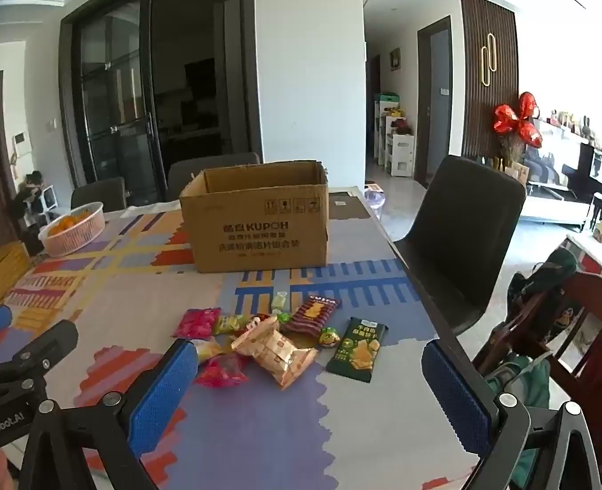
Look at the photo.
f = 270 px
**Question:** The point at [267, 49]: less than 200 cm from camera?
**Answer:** yep

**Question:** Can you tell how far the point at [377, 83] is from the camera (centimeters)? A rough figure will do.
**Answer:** approximately 428 cm

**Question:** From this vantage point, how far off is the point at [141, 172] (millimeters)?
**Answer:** approximately 1684 mm

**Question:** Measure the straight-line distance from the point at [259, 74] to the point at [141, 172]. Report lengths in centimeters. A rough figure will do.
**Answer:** approximately 108 cm

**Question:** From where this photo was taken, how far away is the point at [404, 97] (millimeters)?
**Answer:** approximately 3392 mm

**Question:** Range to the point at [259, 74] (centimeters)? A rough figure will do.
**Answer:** approximately 129 cm

